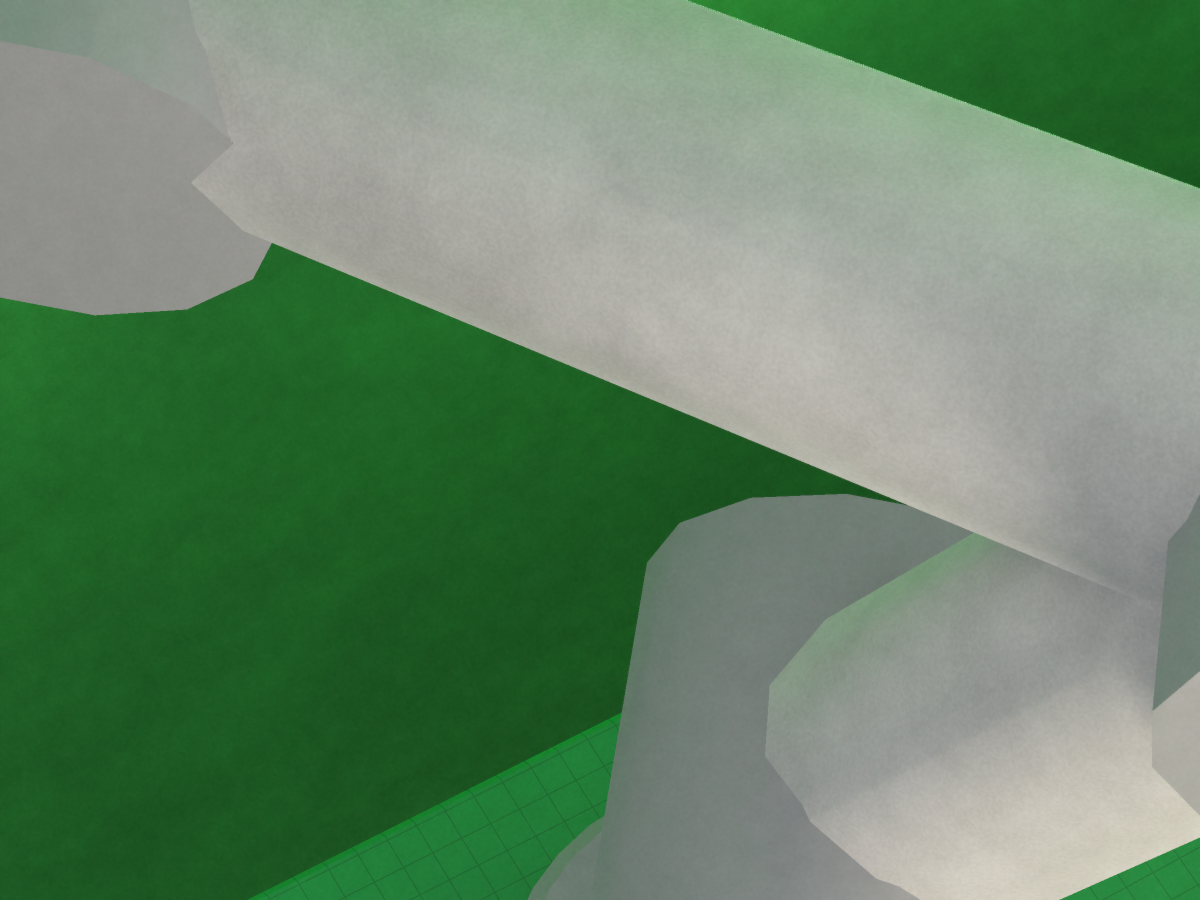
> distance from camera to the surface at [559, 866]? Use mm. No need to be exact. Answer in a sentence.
From the lens, the surface at [559, 866] is about 913 mm away.
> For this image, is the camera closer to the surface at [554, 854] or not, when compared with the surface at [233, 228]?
no
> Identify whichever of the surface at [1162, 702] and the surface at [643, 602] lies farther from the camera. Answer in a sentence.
Out of the surface at [1162, 702] and the surface at [643, 602], the one further from the camera is the surface at [643, 602].
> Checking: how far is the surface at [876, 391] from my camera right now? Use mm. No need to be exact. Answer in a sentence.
The camera depth at the surface at [876, 391] is 663 mm.
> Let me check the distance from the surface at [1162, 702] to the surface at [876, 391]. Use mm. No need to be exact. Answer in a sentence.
Measured in 3D, the distance from the surface at [1162, 702] to the surface at [876, 391] is 76 mm.
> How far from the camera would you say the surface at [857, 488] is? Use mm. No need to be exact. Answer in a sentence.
Looking through the camera, the surface at [857, 488] is about 1515 mm away.
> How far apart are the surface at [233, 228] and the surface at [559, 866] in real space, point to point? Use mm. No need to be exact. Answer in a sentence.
A string stretched from the surface at [233, 228] to the surface at [559, 866] would measure 232 mm.
